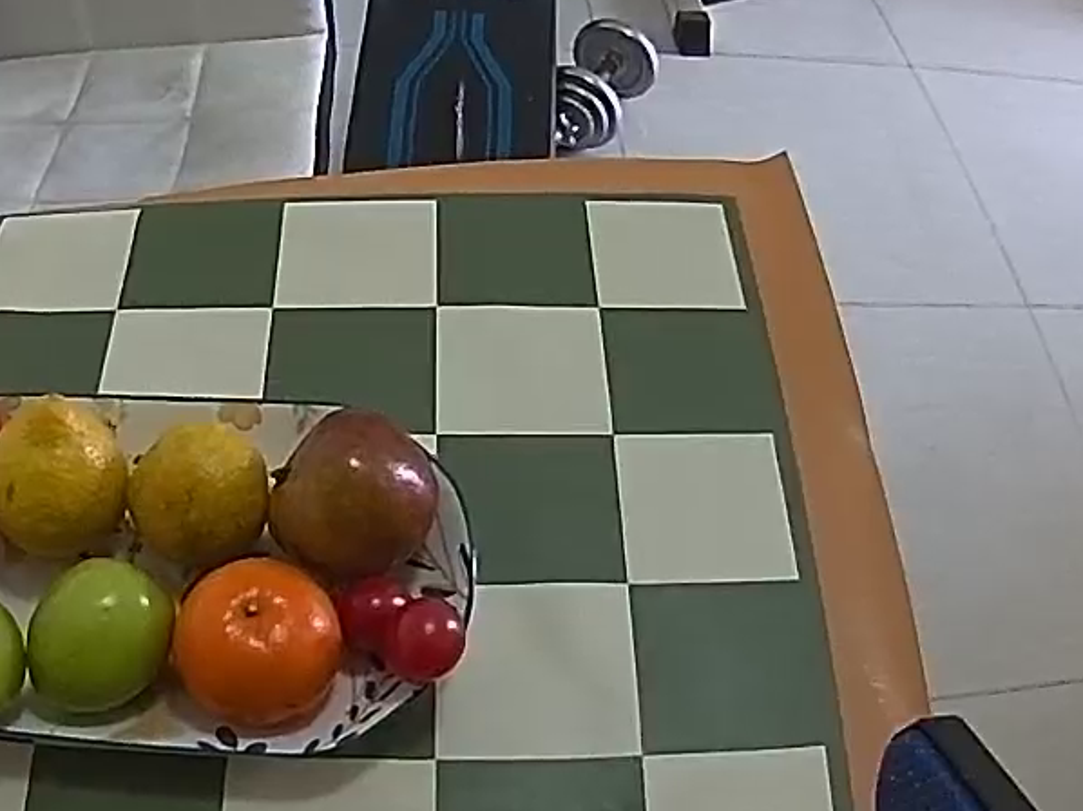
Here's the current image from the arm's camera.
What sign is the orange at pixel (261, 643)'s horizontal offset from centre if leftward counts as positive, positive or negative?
Positive
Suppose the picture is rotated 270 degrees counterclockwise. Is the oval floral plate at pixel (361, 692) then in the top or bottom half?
Top
